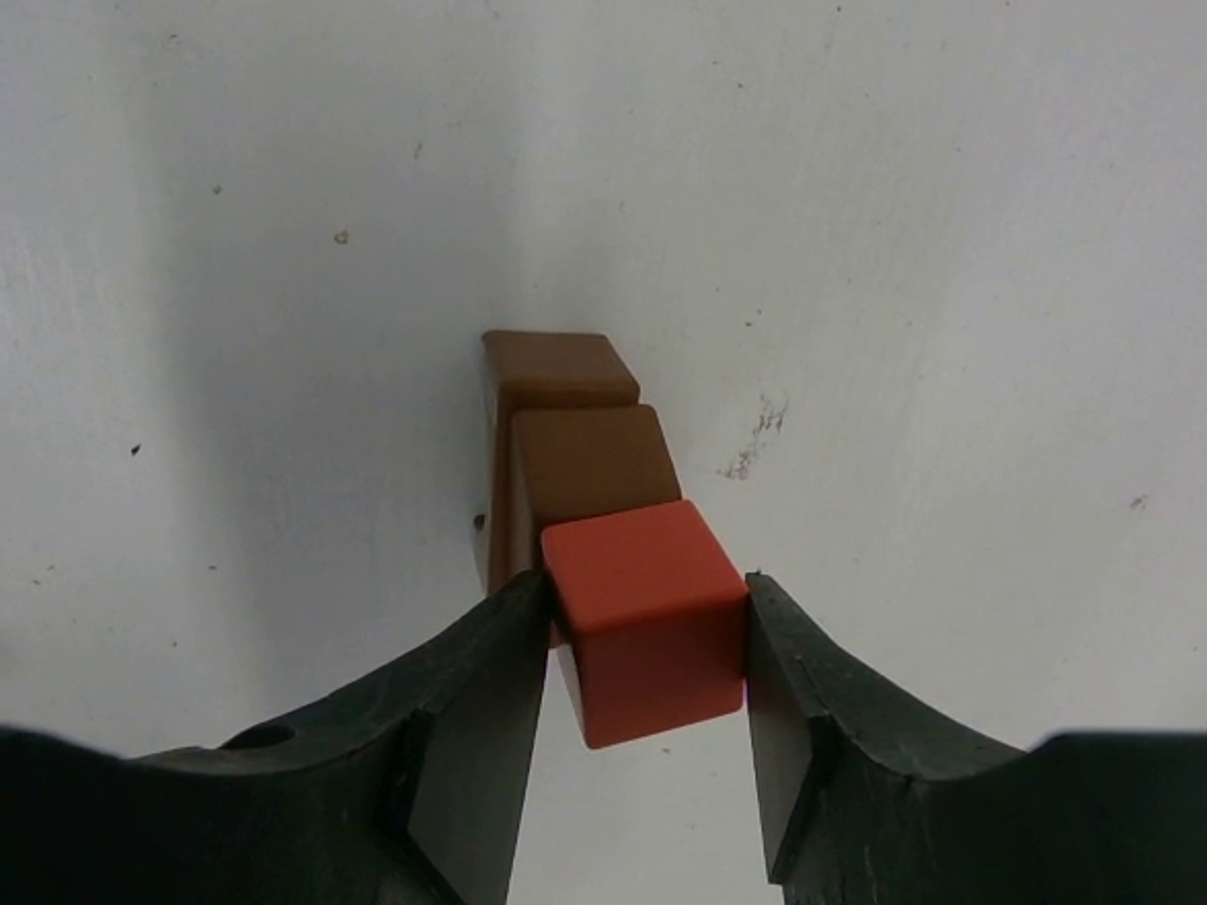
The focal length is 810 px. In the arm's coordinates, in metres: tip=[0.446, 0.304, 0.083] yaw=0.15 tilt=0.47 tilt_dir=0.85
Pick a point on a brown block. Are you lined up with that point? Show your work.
Brown block: at (581, 462)
Where the gripper would land: (643, 590)
Offset right in the image ≈ -0.006 m
Offset up in the image ≈ 0.017 m
Image right, in the arm's axes = (cos(yaw), sin(yaw)) = (cos(0.15), sin(0.15)) = (0.989, 0.149)
Image up, in the arm's axes = (-sin(yaw), cos(yaw)) = (-0.149, 0.989)
Move = offset right × image right + offset up × image up = -0.006 × (0.989, 0.149) + 0.017 × (-0.149, 0.989) = (-0.008, 0.016) m
Target = tip + move = (0.446, 0.304) + (-0.008, 0.016) = (0.438, 0.320) m
Distance to move = √((-0.008)² + 0.016²) = 0.018 m
Lined up (within 0.02 m)? 0.018 < 0.02, so yes
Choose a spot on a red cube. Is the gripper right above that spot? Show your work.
Red cube: at (649, 589)
Where the gripper would land: (643, 590)
Offset right in the image ≈ -0.003 m
Offset up in the image ≈ 0.012 m
Image right, in the arm's axes = (cos(yaw), sin(yaw)) = (cos(0.15), sin(0.15)) = (0.989, 0.149)
Image up, in the arm's axes = (-sin(yaw), cos(yaw)) = (-0.149, 0.989)
Move = offset right × image right + offset up × image up = -0.003 × (0.989, 0.149) + 0.012 × (-0.149, 0.989) = (-0.005, 0.011) m
Target = tip + move = (0.446, 0.304) + (-0.005, 0.011) = (0.441, 0.315) m
Distance to move = √((-0.005)² + 0.011²) = 0.012 m
Lined up (within 0.02 m)? 0.012 < 0.02, so yes
